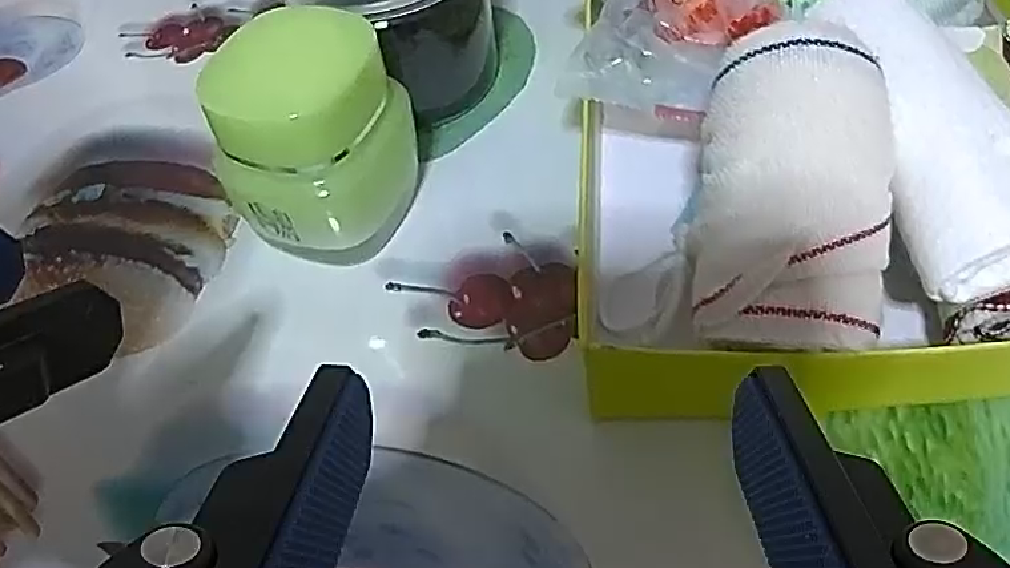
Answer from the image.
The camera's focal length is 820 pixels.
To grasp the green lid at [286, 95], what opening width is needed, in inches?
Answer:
1.9 in
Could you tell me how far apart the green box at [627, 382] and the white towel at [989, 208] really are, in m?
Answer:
0.093 m
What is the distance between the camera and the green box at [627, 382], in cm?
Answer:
18.4 cm
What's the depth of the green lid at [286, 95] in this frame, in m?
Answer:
0.201 m
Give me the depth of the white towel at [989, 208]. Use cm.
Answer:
16.9 cm
